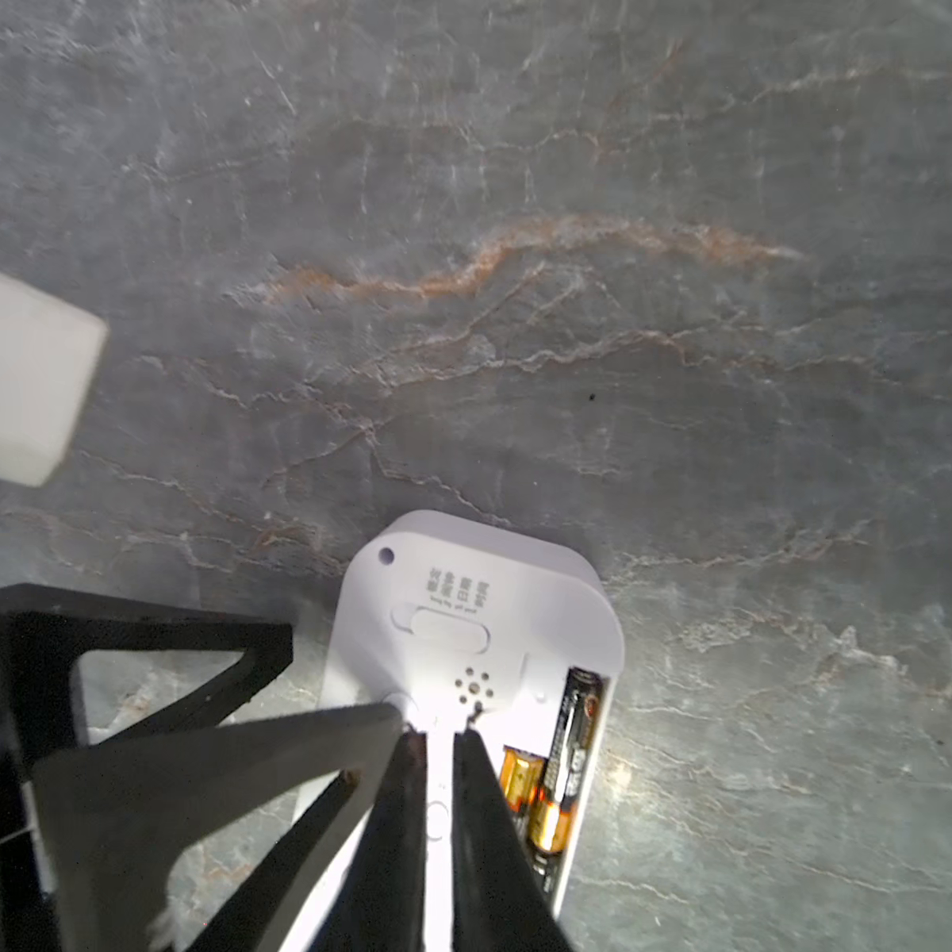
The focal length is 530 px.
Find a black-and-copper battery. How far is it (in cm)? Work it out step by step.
Position in the image: (553, 804)
Opposite edges: (542, 852), (585, 671)
Apparent span = √((585 - 542)² + (852 - 671)²) = 186 px
Physical span ≈ 4.5 cm
Distance = focal length · physical span / apparent span = 530 · 4.5 / 186 = 12.8 cm
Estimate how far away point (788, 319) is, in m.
0.168
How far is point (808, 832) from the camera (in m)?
0.170
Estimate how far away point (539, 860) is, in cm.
13.6
